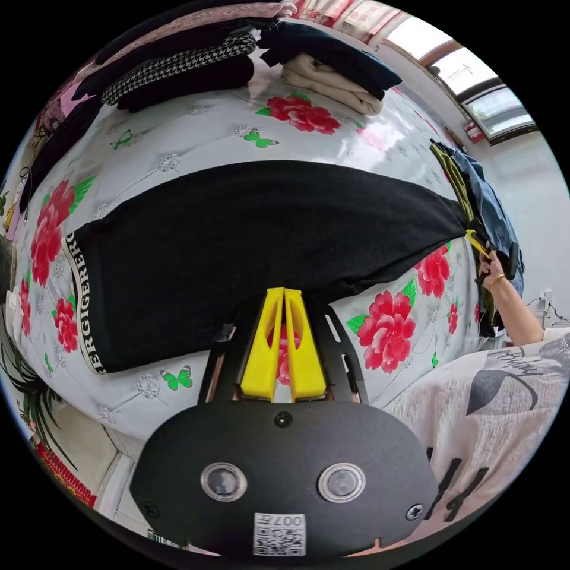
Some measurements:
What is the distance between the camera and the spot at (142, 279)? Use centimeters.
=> 17 centimeters.
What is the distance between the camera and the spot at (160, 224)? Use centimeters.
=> 18 centimeters.
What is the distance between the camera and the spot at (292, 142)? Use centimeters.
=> 24 centimeters.
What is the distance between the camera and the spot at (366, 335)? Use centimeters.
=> 26 centimeters.
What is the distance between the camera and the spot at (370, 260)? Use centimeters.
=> 25 centimeters.
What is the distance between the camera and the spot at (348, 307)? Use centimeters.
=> 25 centimeters.
